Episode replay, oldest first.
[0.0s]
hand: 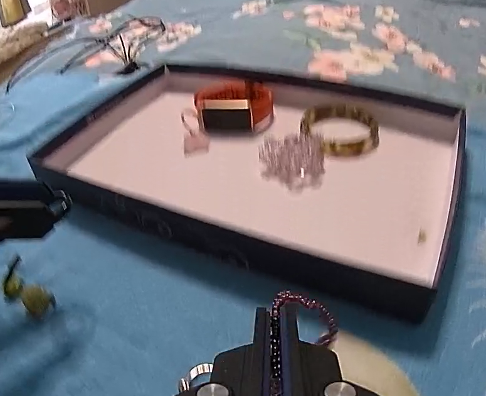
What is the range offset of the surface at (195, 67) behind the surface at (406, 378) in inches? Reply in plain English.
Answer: That's about 9.0 inches.
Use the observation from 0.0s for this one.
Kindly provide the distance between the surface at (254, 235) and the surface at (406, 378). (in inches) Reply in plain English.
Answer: Roughly 3.8 inches.
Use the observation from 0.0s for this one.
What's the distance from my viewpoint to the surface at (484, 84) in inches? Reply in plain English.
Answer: The surface at (484, 84) sits about 21.8 inches away.
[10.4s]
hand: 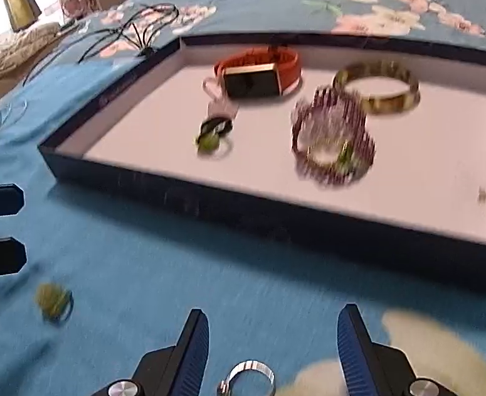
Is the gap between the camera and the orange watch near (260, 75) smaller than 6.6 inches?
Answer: no
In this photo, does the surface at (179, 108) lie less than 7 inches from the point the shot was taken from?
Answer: no
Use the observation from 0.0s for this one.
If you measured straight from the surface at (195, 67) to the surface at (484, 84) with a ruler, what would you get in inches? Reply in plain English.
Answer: My estimate is 19.8 inches.
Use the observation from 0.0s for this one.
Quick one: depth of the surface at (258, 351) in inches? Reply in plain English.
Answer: Somewhere near 3.8 inches.
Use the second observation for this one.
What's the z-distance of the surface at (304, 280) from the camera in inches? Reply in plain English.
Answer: Depth: 6.4 inches.
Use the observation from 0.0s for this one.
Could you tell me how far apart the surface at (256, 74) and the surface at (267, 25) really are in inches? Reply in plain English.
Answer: 14.4 inches or so.
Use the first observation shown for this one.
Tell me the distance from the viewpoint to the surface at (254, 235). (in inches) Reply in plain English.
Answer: 7.2 inches or so.
